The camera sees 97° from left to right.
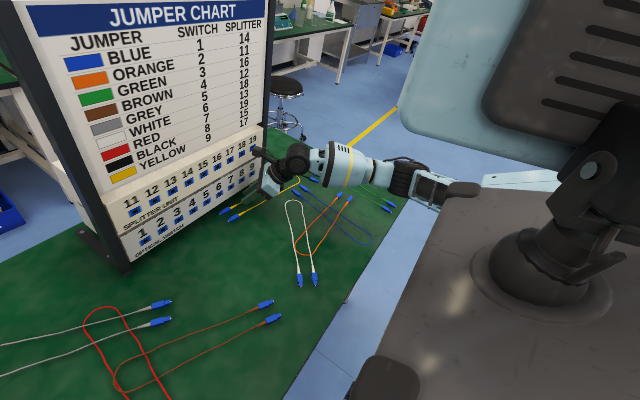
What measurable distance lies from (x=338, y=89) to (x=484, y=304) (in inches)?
155.94

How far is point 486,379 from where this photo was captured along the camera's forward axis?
0.634ft

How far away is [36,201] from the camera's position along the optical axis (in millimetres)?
1696

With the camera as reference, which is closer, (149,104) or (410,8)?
(149,104)

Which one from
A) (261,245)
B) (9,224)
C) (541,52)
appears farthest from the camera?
(9,224)

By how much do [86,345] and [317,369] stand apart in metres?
1.022

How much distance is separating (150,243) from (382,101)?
3.697m

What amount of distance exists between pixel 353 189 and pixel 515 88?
0.849 meters

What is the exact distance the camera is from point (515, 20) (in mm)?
192

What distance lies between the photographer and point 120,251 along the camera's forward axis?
612 millimetres

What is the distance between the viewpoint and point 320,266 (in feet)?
2.528

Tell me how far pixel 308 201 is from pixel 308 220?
86mm

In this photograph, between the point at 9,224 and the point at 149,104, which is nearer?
the point at 149,104

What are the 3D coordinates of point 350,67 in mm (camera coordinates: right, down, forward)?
(498, -2162, 4665)

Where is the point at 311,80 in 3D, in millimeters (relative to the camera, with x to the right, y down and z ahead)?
(-117, -1642, 3928)

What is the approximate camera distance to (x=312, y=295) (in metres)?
0.704

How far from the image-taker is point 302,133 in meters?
2.696

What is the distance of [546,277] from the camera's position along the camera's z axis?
22.2 cm

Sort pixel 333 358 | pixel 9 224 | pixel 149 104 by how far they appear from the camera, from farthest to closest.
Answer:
pixel 9 224 > pixel 333 358 > pixel 149 104

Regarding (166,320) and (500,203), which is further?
(166,320)

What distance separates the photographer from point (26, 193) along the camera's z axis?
1724 mm

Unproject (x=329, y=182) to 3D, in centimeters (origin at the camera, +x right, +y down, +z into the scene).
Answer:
(2.6, -4.7, 76.9)

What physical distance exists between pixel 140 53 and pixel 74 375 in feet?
1.862
